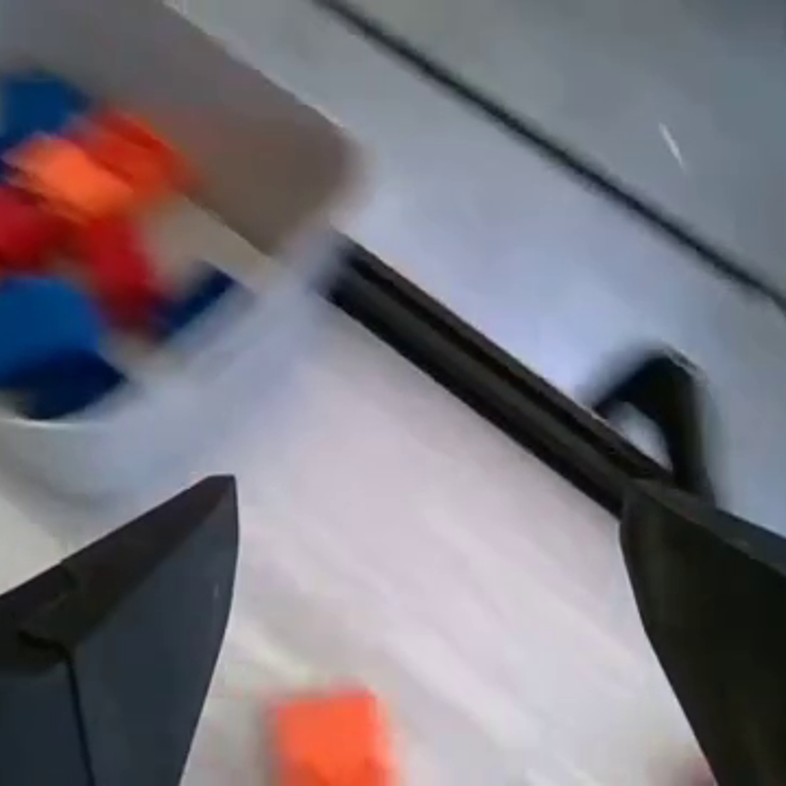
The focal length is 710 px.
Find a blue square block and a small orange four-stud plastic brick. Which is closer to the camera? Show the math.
Blue square block: at (42, 101), depth ≈ 27.9 cm
Small orange four-stud plastic brick: at (328, 723), depth ≈ 20.6 cm
Comparison: 20.6 < 27.9
Closer to the camera: small orange four-stud plastic brick
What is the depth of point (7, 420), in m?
0.164
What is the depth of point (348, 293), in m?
0.288
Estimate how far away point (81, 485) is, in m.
0.217
